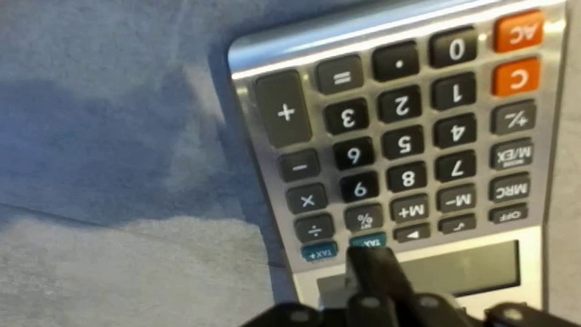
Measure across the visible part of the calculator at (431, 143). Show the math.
Physical size ≈ 10.3 cm
Edge pixels: (250, 143), (555, 143)
Size in pixels = 555 - 250 = 305 px
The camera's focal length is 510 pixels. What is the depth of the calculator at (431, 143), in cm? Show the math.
Depth = focal length × physical size / size in pixels = 510 × 10.3 / 305 = 17.2 cm
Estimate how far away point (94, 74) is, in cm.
16.2
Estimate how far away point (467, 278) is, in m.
0.207
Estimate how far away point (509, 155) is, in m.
0.172
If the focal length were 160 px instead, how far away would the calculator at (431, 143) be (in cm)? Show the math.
Depth = focal length × physical size / size in pixels = 160 × 10.3 / 305 = 5.4 cm
